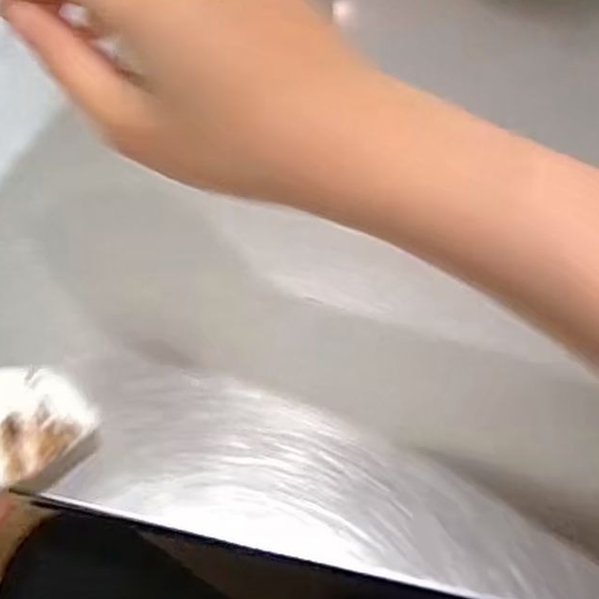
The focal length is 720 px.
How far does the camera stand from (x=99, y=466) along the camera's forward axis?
1.230 feet

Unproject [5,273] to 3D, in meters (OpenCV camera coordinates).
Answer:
(-0.162, -0.015, 0.378)

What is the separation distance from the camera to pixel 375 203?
0.685ft

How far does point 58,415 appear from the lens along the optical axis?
293 mm

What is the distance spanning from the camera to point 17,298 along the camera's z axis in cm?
37.6

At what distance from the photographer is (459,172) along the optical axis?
0.693 ft

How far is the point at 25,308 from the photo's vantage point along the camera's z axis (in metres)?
0.38

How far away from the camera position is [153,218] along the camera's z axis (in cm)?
39.3

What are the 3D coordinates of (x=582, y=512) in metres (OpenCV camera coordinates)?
(0.136, 0.101, 0.408)

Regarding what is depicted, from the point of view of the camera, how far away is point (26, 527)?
21.31 inches

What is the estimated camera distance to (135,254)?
39.0 cm
